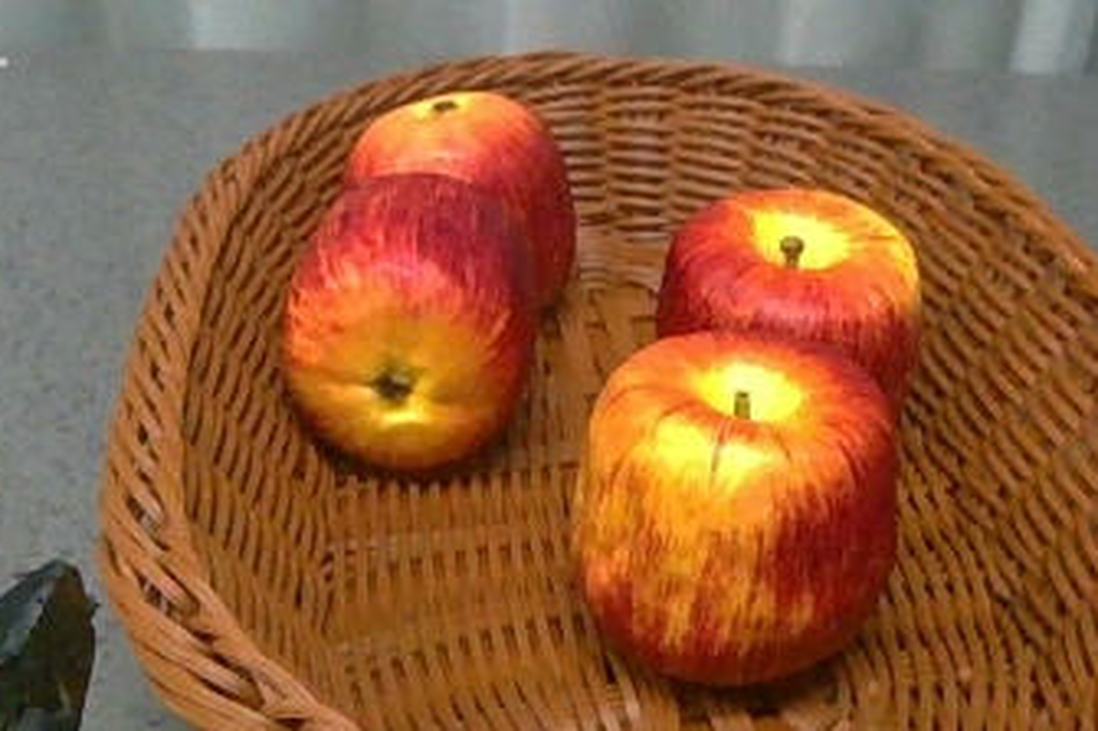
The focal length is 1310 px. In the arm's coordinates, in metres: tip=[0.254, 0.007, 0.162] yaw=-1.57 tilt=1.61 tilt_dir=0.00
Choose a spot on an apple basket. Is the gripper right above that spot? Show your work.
Apple basket: at (434, 716)
Where the gripper would land: below the picture
Gap right in the picture ~ -0.019 m
Gap up in the picture ~ 0.117 m
Picture right, in the arm's axes = (cos(yaw), sin(yaw)) = (cos(-1.57), sin(-1.57)) = (0.001, -1.000)
Picture up, in the arm's axes = (-sin(yaw), cos(yaw)) = (1.000, 0.001)
Move = gap right * picture right + gap up * picture up = -0.019 * (0.001, -1.000) + 0.117 * (1.000, 0.001) = (0.117, 0.019) m
New position = tip + move = (0.254, 0.007) + (0.117, 0.019) = (0.371, 0.026) m
Distance to move = sqrt(0.117**2 + 0.019**2) = 0.119 m
Lined up (within 0.02 m)? 0.119 >= 0.02, so no
